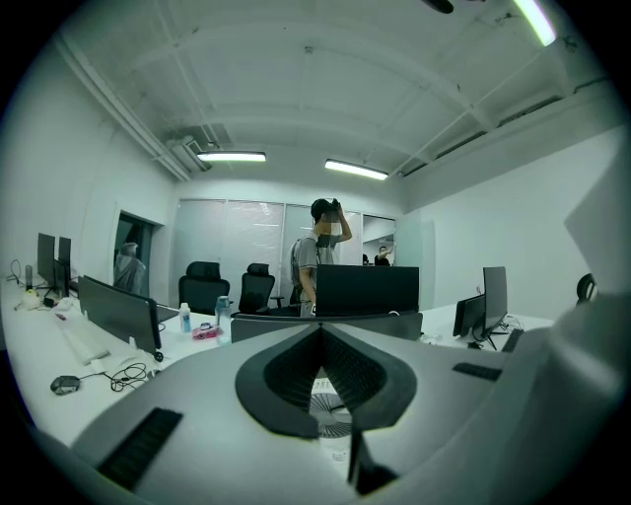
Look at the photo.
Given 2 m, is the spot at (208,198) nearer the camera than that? No.
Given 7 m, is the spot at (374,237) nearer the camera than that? Yes.
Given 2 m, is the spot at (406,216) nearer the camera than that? No.
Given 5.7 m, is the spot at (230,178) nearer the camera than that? Yes.
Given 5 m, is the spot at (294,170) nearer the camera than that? Yes.
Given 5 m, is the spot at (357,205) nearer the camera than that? Yes.
